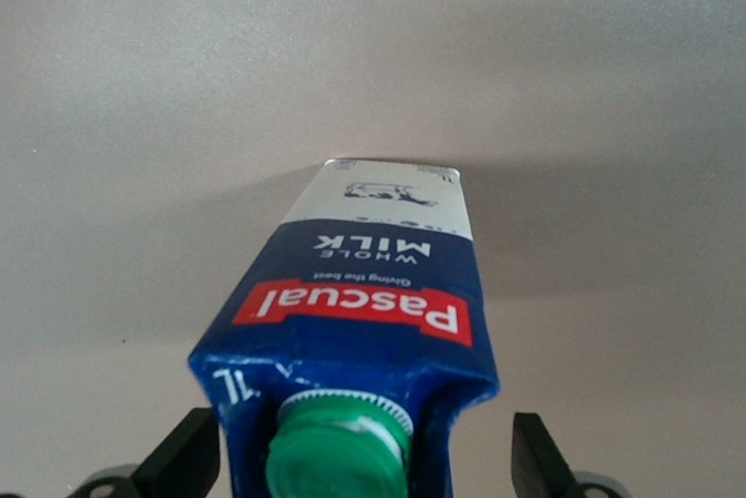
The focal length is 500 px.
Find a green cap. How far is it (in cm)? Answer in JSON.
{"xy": [340, 448], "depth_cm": 9.5}
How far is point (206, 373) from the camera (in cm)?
10.2
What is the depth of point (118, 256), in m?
0.300
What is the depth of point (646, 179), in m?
0.272
